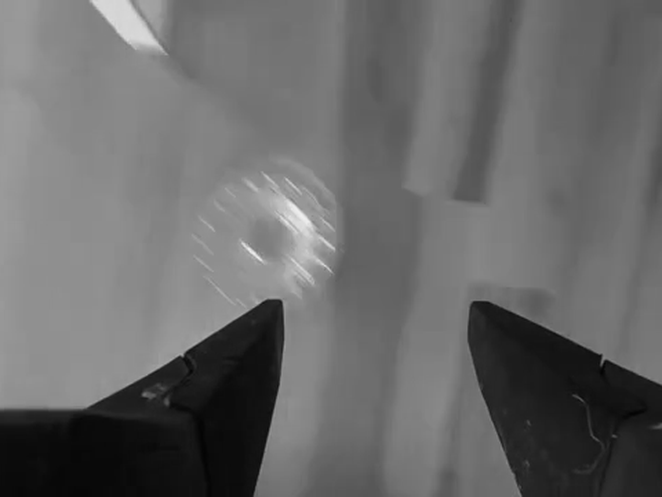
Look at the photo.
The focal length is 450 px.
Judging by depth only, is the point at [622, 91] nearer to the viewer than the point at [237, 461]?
No
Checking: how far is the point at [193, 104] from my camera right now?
21.2cm
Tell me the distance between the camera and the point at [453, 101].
22.6cm
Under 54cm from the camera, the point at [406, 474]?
Yes
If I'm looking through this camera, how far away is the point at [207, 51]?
21.1cm
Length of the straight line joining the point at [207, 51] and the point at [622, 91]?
21.7cm
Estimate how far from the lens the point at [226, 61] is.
21.2cm
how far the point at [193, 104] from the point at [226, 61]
2.6cm
